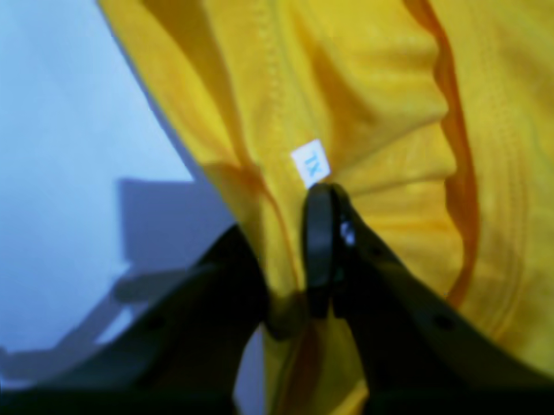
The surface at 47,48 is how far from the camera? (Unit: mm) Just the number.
97
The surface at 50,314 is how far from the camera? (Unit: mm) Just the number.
122
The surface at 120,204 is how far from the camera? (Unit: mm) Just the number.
116
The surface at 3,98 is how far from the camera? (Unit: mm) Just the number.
99
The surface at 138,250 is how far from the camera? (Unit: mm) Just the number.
122
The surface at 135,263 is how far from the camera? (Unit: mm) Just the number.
123
